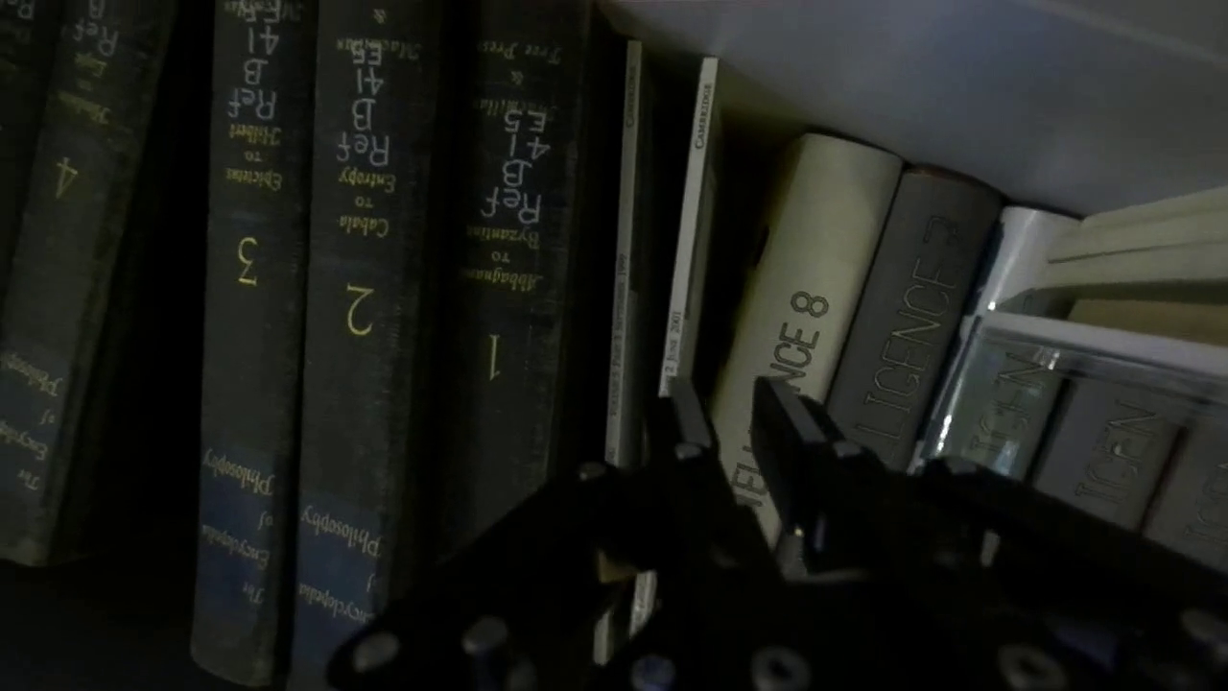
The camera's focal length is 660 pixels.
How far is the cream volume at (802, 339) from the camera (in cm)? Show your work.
True size: about 4.3 cm
Opposite edges: (738, 318), (839, 352)
Size in pixels = sqrt((839 - 738)^2 + (352 - 318)^2) = 107 px
Depth = focal length * true size / size in pixels = 660 * 4.3 / 107 = 26.5 cm
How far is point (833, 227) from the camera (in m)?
0.266
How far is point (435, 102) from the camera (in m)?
0.217
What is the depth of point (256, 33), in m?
0.227
